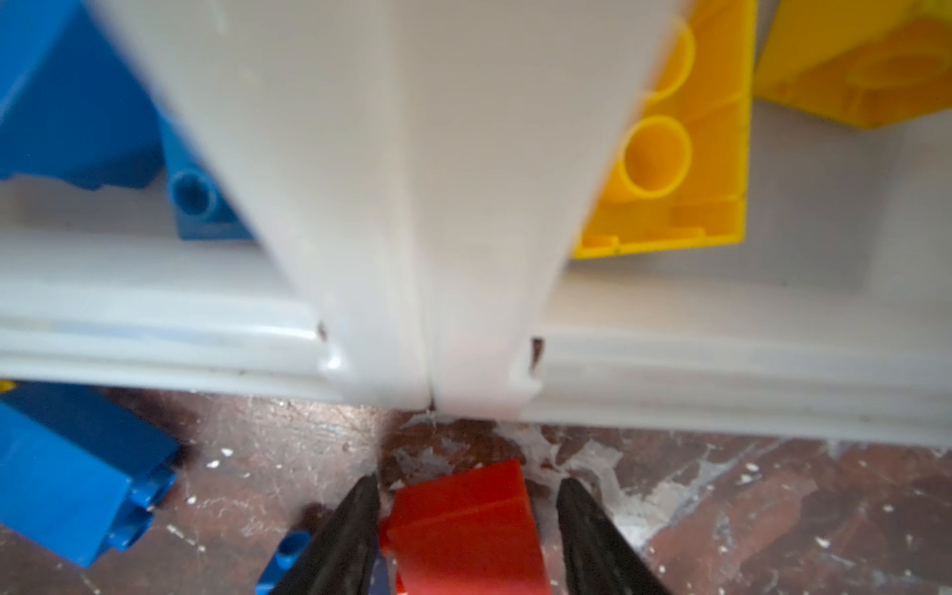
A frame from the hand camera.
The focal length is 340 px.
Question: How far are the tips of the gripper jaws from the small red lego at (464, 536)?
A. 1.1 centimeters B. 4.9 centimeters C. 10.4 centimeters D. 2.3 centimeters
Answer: A

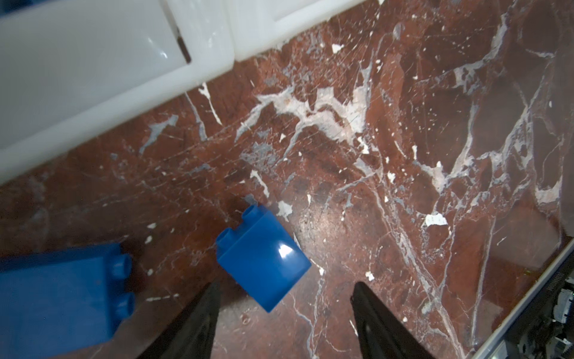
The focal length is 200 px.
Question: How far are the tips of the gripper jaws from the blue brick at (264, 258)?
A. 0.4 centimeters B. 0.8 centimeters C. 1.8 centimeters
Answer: C

